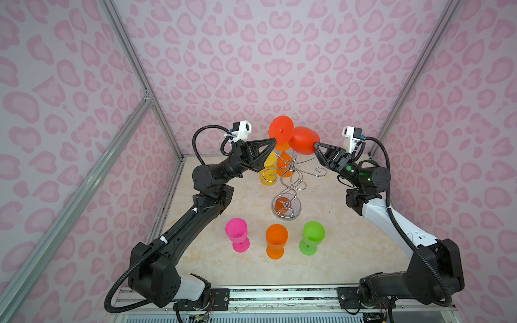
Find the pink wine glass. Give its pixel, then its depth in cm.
(236, 229), 79.2 cm
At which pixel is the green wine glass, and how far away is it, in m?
(314, 233), 0.807 m
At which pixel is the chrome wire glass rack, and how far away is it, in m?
(286, 206), 0.984 m
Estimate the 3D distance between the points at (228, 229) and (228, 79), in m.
0.658
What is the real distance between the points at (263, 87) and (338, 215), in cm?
71.2
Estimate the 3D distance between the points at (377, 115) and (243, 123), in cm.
84.1
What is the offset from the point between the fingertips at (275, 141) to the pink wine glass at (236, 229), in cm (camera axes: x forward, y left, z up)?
27.2, 14.0, -30.5
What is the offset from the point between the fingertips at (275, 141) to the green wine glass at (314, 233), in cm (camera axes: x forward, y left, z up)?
28.6, -16.9, -32.7
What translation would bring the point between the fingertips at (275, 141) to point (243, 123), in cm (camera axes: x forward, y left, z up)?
4.1, 8.7, 5.5
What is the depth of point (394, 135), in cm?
106.7
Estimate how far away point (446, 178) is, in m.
0.772
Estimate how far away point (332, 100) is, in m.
1.003
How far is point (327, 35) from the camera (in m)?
0.797
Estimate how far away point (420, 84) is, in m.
0.877
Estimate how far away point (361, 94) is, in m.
0.977
